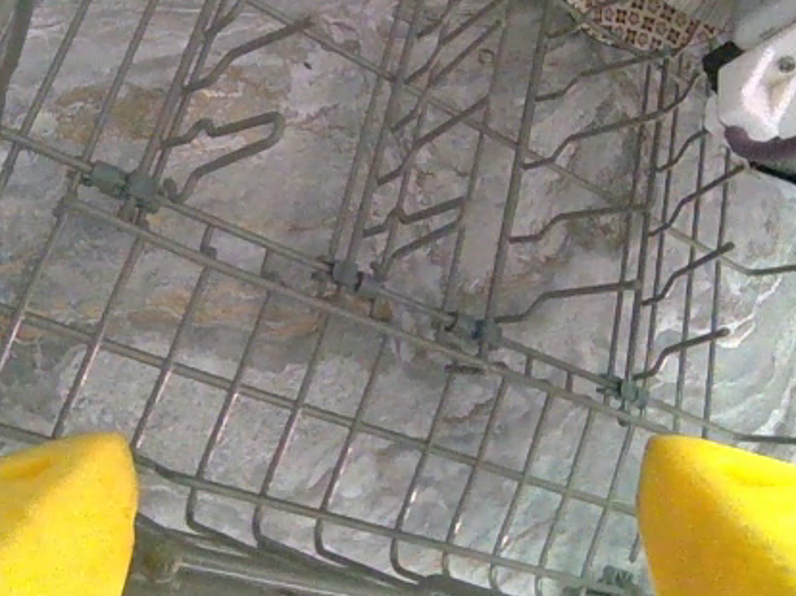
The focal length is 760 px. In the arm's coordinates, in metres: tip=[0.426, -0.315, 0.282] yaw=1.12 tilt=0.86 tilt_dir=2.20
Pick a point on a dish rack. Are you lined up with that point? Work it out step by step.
Dish rack: at (283, 193)
Going straight down, the gripper lands at: (85, 438)
Gap right in the picture ≈ 0.085 m
Gap up in the picture ≈ 0.119 m
Picture right, in the arm's axes = (cos(yaw), sin(yaw)) = (cos(1.12), sin(1.12)) = (0.436, 0.900)
Picture up, in the arm's axes = (-sin(yaw), cos(yaw)) = (-0.900, 0.436)
Move = gap right × picture right + gap up × picture up = 0.085 × (0.436, 0.900) + 0.119 × (-0.900, 0.436) = (-0.070, 0.128) m
New position = tip + move = (0.426, -0.315) + (-0.070, 0.128) = (0.356, -0.187) m
Distance to move = √((-0.070)² + 0.128²) = 0.146 m
Lined up (within 0.02 m)? 0.146 ≥ 0.02, so no
